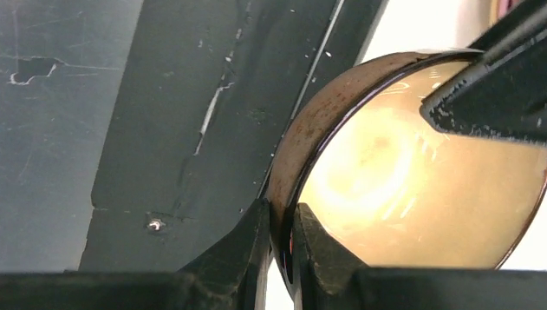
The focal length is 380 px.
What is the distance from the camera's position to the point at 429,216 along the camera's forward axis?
20.0 cm

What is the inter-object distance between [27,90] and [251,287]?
29.0 centimetres

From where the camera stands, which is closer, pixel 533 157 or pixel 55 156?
pixel 533 157

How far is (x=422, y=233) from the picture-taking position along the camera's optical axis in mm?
201

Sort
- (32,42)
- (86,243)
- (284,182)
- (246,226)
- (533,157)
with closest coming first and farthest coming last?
(246,226), (284,182), (533,157), (32,42), (86,243)

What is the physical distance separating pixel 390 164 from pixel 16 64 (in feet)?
0.900

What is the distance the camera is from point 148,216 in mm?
325

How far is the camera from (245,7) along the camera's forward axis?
281 mm

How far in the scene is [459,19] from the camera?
296mm

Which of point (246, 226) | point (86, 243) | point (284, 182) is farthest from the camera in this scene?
point (86, 243)

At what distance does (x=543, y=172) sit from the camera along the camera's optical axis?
6.47 inches

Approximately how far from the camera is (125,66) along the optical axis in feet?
0.942

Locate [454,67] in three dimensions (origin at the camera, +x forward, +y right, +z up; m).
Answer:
(0.146, 0.071, 0.035)

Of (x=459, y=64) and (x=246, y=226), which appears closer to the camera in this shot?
(x=246, y=226)

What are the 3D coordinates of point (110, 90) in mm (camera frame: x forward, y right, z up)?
(292, -124, 49)

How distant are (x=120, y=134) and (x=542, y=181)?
28.0 cm

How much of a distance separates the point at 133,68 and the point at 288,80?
0.118m

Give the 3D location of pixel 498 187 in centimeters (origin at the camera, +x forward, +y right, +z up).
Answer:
(18.0, 11.1, -1.6)

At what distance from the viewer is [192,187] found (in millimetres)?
321

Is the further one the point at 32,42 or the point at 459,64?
the point at 32,42

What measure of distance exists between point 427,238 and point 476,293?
0.184m

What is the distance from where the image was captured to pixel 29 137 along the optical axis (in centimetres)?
29.9

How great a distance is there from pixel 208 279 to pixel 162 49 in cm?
24.4
